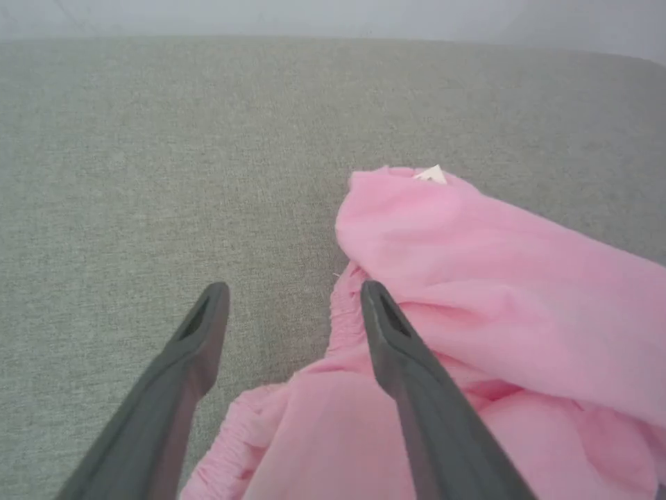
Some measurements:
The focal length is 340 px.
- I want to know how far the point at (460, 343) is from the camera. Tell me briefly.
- Close to 140 mm.
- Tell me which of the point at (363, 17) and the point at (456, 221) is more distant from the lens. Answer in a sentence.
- The point at (363, 17) is further away.
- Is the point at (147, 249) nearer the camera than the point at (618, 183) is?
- Yes.
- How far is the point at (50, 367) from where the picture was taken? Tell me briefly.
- 146 mm or so.
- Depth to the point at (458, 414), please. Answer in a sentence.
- I'd estimate 65 mm.
